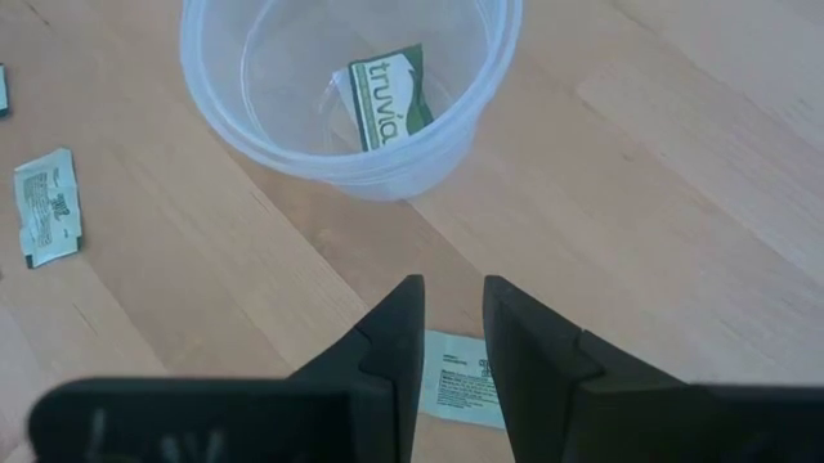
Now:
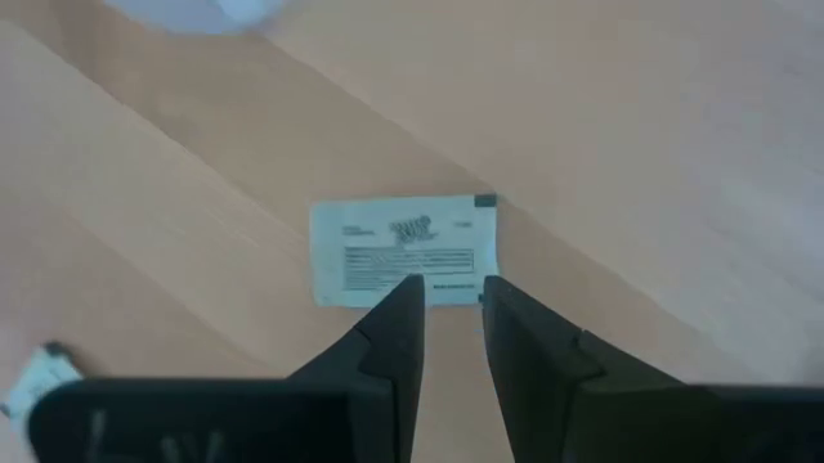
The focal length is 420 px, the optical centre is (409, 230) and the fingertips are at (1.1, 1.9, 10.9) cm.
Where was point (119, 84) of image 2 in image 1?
[295, 215]
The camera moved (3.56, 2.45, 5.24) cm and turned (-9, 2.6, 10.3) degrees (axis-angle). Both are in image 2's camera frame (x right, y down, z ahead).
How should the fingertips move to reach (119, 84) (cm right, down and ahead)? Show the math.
In image 1: (295, 215)
Lens distortion: small
Without the rotation = (295, 215) rotated by (9, -2.6, -10.3) degrees = (266, 171)
Shift in x = 266 - 119 = 147 px
Pixels from centre = 266 - 409 = -143 px
Depth = (focal length * move right - pixels from centre * move ahead) / shift = (420 * 3.56 - (-143) * 5.24) / 147 = (1495.2 - (-749.32)) / 147 = 2244.52 / 147 = 15.3 cm
Right of the camera: about -10.7 cm
Down from the camera: about -5.4 cm
Offset = (right, down, depth) - fingertips = (-10.7, -5.4, 15.3) - (1.1, 1.9, 10.9) = (-11.8, -7.3, 4.4) cm
Is that point where the fingertips would close? no
